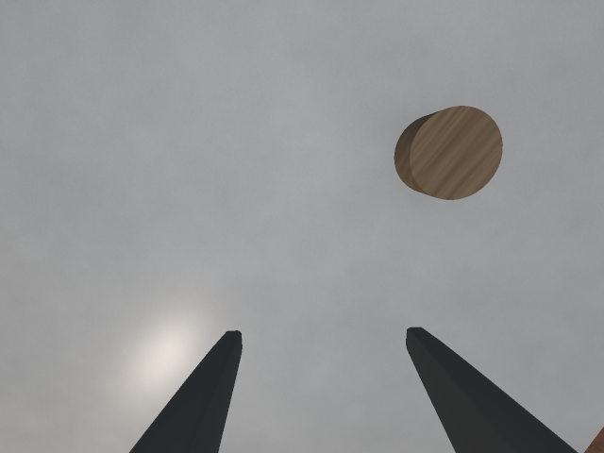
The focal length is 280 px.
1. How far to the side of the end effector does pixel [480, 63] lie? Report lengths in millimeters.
right 70
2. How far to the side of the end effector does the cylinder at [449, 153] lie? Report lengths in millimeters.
right 50
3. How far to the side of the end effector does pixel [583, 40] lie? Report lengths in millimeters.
right 113
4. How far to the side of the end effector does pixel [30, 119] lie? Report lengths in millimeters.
left 138
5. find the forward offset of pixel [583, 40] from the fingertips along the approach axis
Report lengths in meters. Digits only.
0.029
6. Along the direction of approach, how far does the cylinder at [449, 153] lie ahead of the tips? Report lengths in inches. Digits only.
0.4
